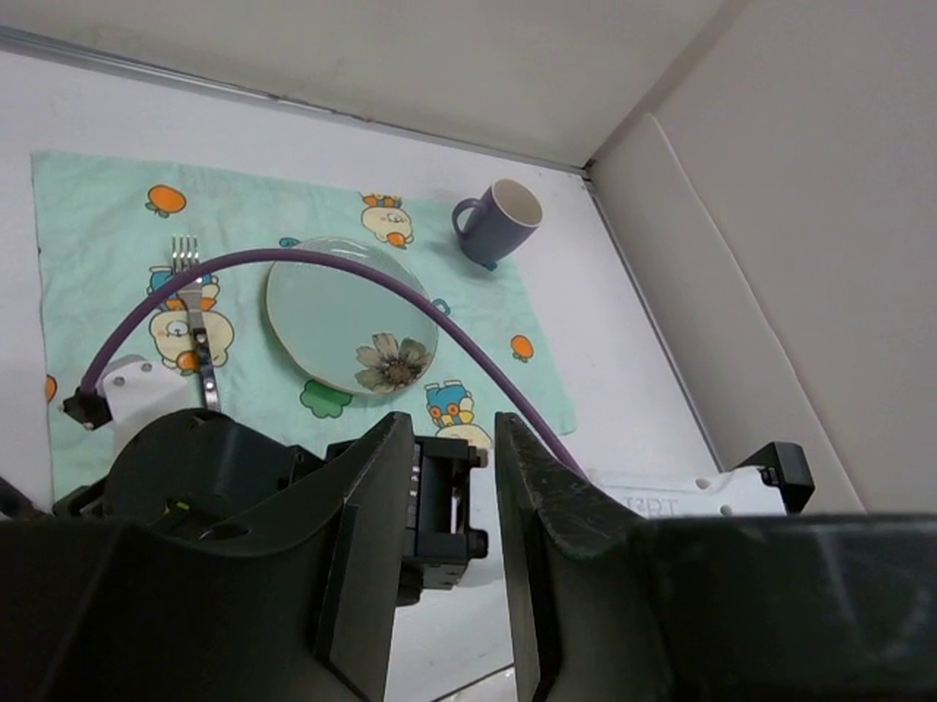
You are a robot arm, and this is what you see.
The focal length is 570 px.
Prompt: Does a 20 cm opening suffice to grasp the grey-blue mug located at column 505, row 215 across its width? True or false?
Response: True

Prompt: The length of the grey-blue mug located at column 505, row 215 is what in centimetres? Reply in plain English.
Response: The estimate for the length of the grey-blue mug located at column 505, row 215 is 11.9 cm.

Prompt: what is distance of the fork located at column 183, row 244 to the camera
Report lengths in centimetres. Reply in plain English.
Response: The fork located at column 183, row 244 appears at a camera distance of 56.7 cm.

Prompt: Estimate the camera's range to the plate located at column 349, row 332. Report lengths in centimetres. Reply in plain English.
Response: Looking through the camera, the plate located at column 349, row 332 is about 62.3 cm away.

